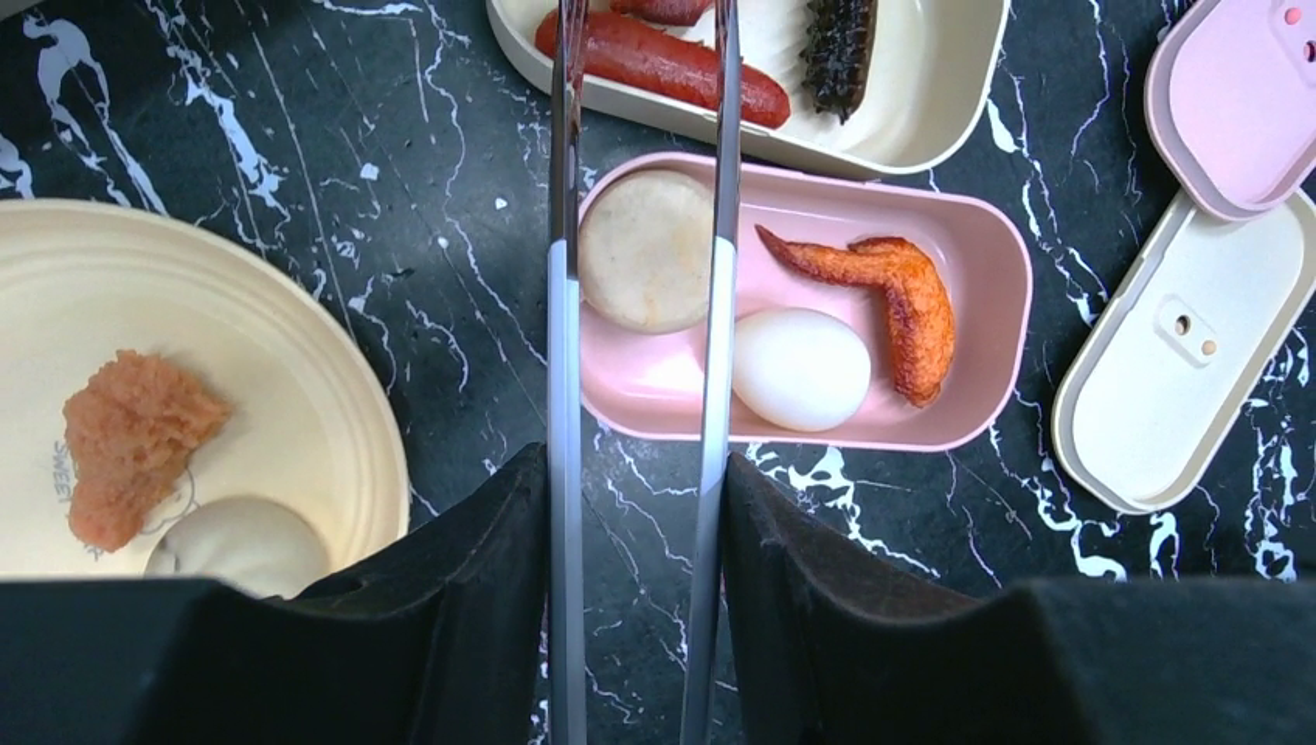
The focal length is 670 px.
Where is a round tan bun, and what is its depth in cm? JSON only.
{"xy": [646, 232], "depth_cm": 23.2}
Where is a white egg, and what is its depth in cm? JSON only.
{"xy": [801, 365], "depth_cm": 24.8}
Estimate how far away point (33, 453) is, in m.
0.233
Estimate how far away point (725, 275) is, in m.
0.137
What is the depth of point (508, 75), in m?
0.253
